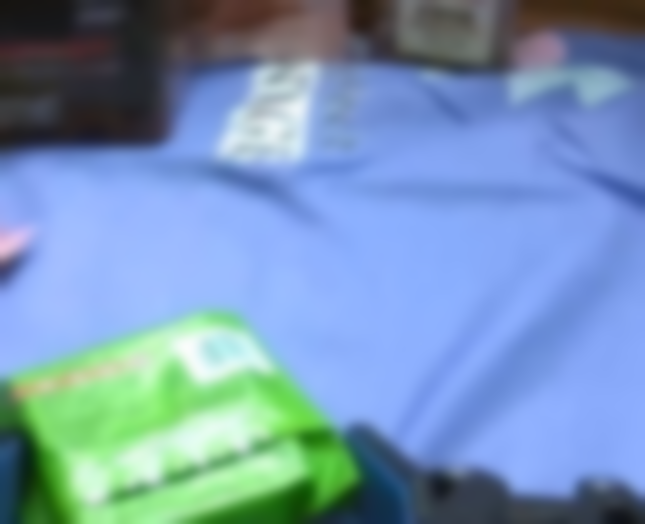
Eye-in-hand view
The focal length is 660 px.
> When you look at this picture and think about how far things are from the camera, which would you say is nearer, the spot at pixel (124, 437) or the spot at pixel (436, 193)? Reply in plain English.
The closer one is the spot at pixel (124, 437).
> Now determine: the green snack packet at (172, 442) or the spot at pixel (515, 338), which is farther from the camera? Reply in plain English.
The spot at pixel (515, 338) is further away.
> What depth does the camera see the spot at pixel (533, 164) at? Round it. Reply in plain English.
Around 28 centimeters.
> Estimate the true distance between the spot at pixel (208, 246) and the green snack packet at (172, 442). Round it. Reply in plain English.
Straight line: 12 centimeters.
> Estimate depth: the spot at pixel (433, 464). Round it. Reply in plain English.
16 centimeters from the camera.
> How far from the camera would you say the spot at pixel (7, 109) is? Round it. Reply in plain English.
Depth: 29 centimeters.
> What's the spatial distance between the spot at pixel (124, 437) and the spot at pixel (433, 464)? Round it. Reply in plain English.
roughly 8 centimeters
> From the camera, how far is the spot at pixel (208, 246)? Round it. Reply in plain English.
Looks like 23 centimeters.
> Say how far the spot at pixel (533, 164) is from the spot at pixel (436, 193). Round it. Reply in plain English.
Around 5 centimeters.
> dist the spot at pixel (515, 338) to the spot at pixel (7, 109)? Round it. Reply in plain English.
~25 centimeters
